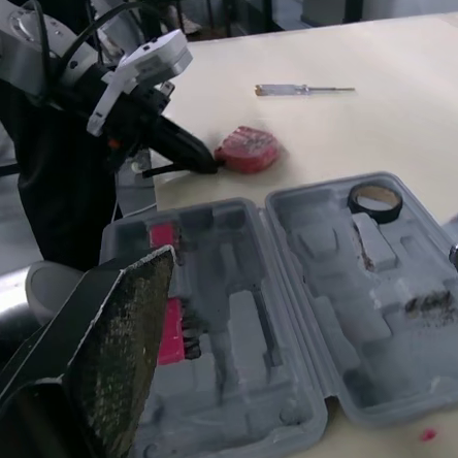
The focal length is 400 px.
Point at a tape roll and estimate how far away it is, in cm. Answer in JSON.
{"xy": [367, 197], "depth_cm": 33.9}
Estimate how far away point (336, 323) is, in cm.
25.0
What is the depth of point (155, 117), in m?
0.358
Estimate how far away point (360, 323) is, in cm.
25.8
